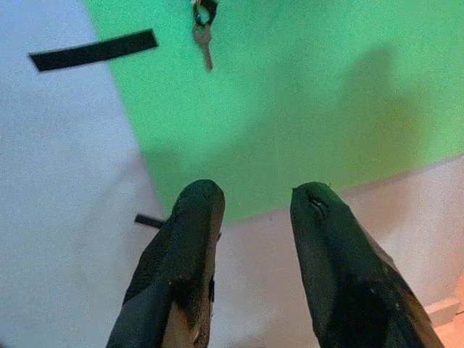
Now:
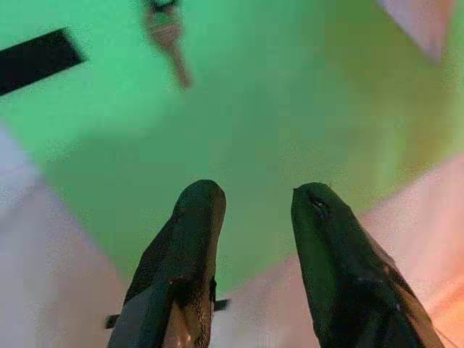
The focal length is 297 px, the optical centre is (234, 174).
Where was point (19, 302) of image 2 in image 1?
[101, 176]
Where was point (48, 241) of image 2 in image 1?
[124, 142]
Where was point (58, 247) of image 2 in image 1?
[128, 147]
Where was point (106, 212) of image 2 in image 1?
[158, 132]
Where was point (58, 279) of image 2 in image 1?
[123, 169]
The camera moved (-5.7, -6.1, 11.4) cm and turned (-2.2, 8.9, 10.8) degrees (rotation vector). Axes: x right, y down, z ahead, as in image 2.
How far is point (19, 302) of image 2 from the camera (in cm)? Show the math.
In image 1: (101, 176)
Lens distortion: small
Corrected for the turn = (101, 176) rotated by (2.2, -8.9, -10.8) degrees = (43, 196)
Parallax in y = 196 − 302 = -106 px
Pixels from centre = 196 − 174 = 22 px
Depth = (focal length × move down − pixels from centre × move ahead) ÷ parallax = (297 × (-6.1) − 22 × 11.4) ÷ (-106) = (-1811.7 − 250.8) ÷ (-106) = -2062.5 ÷ (-106) = 19.5 cm
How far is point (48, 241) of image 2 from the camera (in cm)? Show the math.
In image 1: (124, 142)
Lens distortion: small
Corrected for the turn = (124, 142) rotated by (2.2, -8.9, -10.8) degrees = (62, 155)
Parallax in y = 155 − 241 = -86 px
Pixels from centre = 155 − 174 = -19 px
Depth = (focal length × move down − pixels from centre × move ahead) ÷ parallax = (297 × (-6.1) − (-19) × 11.4) ÷ (-86) = (-1811.7 − (-216.6)) ÷ (-86) = -1595.1 ÷ (-86) = 18.5 cm
